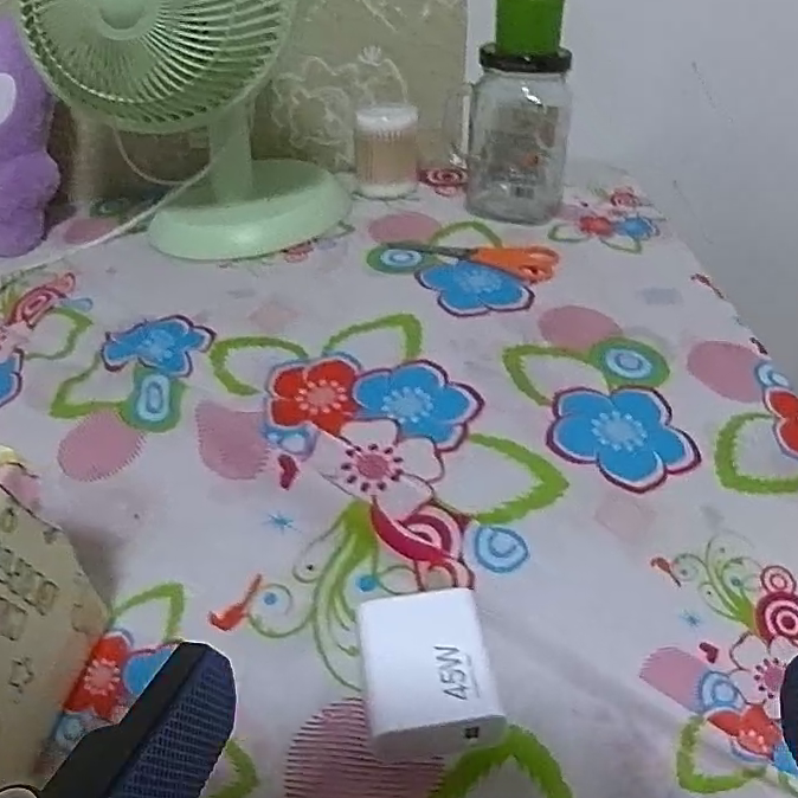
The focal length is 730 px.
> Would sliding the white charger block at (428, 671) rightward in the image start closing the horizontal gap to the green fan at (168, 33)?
no
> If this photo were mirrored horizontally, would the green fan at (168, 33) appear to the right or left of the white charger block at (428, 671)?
right
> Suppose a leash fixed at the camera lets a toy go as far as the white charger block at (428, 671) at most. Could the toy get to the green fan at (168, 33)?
no
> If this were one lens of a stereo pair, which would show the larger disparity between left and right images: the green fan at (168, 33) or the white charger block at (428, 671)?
the white charger block
